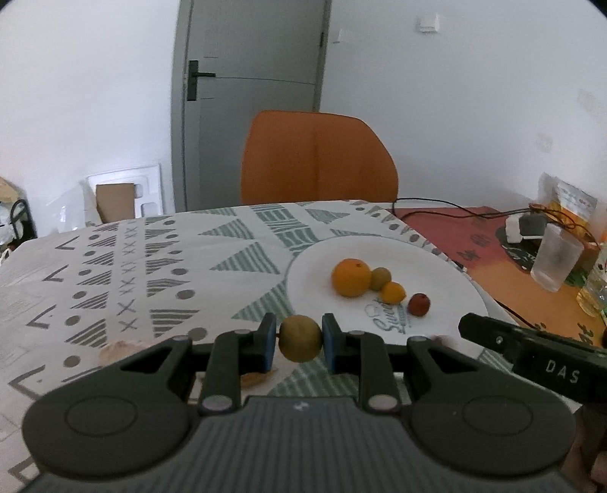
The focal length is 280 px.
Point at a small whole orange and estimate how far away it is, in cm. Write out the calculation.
Location: (351, 276)
Edges: (331, 277), (371, 277)
Size in pixels = 371 − 331 = 40 px
True size ≈ 4.2 cm
Distance from the camera = focal length × true size ÷ size in pixels = 280 × 4.2 ÷ 40 = 29.4 cm
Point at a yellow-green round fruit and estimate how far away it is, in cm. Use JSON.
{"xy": [300, 336], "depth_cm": 12.9}
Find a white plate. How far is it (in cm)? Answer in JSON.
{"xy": [418, 269], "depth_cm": 32.4}
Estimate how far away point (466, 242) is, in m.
0.478
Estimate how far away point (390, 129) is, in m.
1.137
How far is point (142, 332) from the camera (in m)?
0.225
